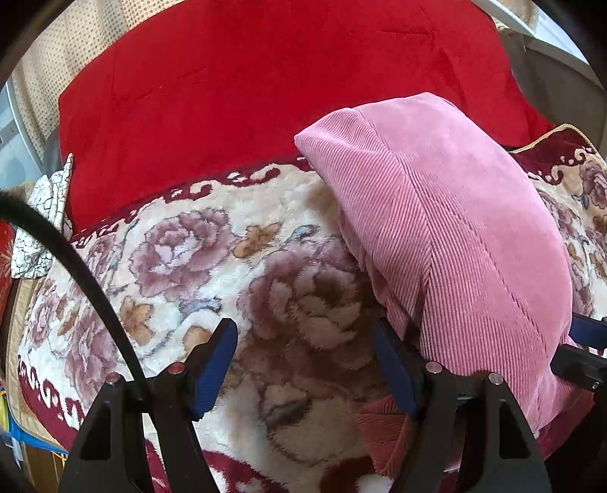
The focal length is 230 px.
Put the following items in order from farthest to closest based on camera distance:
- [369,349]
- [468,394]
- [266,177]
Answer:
[266,177] → [369,349] → [468,394]

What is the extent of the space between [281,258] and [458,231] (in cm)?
15.0

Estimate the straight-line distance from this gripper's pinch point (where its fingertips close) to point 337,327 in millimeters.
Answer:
38

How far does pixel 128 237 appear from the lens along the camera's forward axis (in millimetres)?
273

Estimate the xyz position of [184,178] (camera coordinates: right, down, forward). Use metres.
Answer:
(-0.222, -0.155, 0.379)

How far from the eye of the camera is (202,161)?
0.372m

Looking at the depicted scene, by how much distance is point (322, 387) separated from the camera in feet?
0.438

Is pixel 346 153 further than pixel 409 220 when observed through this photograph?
Yes

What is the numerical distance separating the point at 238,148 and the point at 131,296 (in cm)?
29.7

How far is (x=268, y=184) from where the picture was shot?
11.28 inches

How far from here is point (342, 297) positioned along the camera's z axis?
0.171 m

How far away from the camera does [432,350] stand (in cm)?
8.1

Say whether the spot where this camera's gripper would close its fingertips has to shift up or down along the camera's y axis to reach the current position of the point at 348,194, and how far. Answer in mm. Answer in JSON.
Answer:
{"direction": "up", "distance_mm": 71}

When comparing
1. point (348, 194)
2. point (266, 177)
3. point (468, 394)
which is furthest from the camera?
point (266, 177)

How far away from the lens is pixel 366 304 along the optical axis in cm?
16.2

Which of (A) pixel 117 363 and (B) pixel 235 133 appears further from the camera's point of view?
(B) pixel 235 133

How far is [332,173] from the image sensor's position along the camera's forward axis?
0.416 ft

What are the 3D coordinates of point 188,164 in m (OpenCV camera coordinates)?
(-0.214, -0.181, 0.373)

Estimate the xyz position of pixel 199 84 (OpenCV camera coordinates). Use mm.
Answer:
(-203, -349, 330)

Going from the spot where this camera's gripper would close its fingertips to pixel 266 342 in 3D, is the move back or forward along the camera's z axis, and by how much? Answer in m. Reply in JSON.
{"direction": "forward", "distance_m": 0.032}

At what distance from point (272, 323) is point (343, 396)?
75 millimetres

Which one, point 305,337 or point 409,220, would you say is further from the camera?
point 305,337

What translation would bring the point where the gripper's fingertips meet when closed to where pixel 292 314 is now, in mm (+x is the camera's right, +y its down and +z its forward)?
(-7, 5, 41)

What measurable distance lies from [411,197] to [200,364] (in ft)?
0.394

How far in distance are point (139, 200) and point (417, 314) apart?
490 millimetres

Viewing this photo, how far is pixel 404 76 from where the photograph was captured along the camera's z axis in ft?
1.002

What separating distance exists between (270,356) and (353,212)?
0.111 metres
